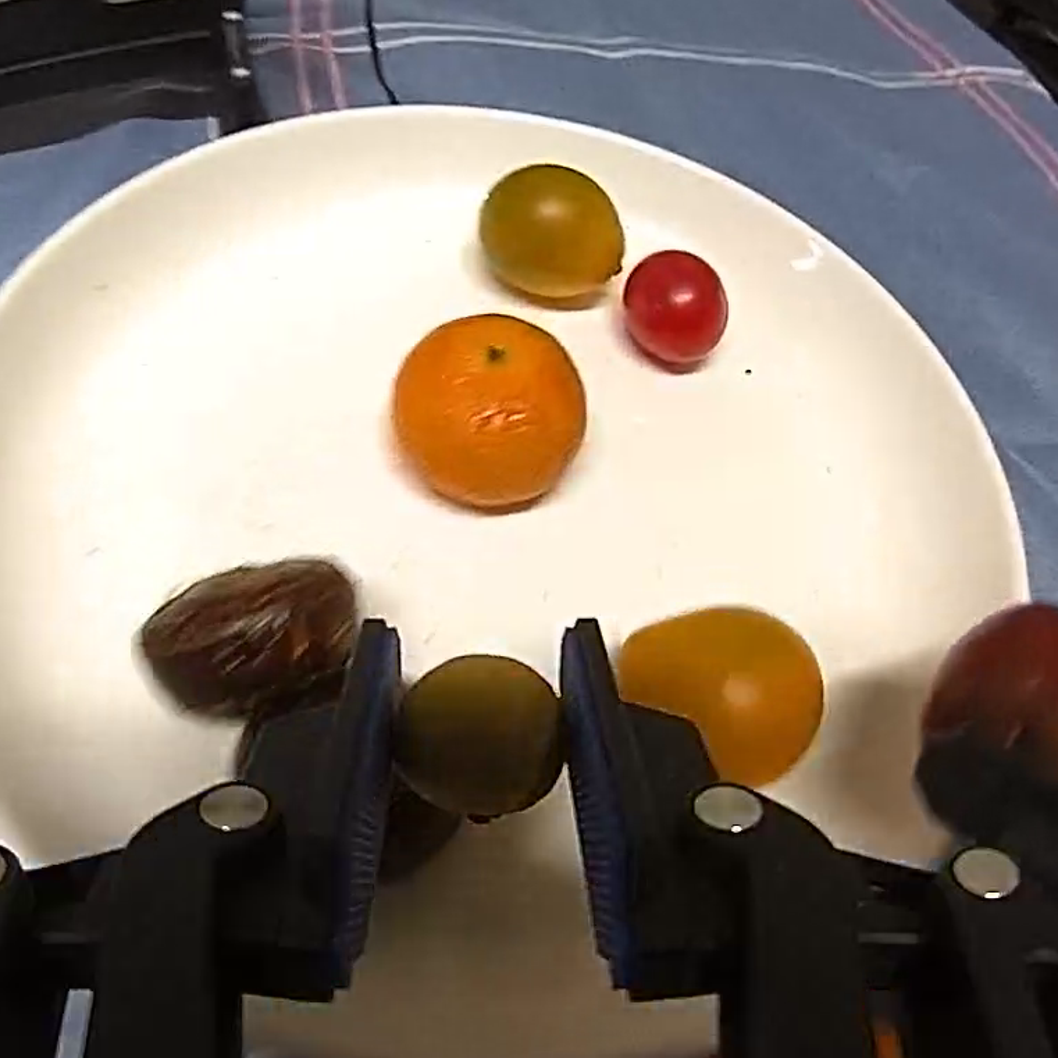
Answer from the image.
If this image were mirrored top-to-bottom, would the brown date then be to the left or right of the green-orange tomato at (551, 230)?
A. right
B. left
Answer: B. left
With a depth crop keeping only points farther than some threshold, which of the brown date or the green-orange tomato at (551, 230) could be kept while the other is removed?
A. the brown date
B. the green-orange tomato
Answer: B. the green-orange tomato
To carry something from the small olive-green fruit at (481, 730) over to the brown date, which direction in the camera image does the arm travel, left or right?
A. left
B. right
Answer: A. left
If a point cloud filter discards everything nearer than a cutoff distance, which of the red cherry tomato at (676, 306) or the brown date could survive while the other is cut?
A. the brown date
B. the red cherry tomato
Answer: B. the red cherry tomato
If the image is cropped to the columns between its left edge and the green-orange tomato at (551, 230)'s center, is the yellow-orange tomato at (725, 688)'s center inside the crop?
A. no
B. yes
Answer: A. no
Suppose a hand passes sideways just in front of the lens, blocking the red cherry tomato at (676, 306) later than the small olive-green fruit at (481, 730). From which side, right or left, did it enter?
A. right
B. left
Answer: B. left
